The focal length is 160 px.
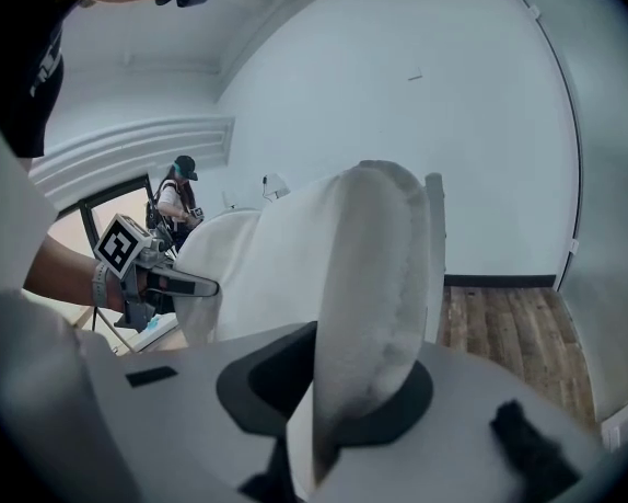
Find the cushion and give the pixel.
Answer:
(374, 279)

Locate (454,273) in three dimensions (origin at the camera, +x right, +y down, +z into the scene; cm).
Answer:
(102.7, 17.5, 97.5)

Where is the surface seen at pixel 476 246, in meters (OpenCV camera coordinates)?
(1.073, -0.022, 0.808)

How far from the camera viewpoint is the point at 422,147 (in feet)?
2.49

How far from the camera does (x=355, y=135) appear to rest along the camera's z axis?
0.98 metres

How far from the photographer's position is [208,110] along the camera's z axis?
1692 mm

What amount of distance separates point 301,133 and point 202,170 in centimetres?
165.0

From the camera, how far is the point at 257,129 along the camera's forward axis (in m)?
1.51

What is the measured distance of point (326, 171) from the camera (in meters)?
1.26

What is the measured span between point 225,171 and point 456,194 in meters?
2.77

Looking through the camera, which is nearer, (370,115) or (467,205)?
(467,205)

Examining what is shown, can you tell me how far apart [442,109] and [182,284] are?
1.29 metres

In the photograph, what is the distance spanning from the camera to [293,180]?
1525 mm

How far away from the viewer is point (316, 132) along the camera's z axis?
44.89 inches

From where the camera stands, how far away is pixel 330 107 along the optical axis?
0.97 meters

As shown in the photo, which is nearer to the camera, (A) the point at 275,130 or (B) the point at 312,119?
(B) the point at 312,119

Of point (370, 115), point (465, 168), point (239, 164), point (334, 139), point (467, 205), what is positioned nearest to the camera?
point (465, 168)

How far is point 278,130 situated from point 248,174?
30.97 inches
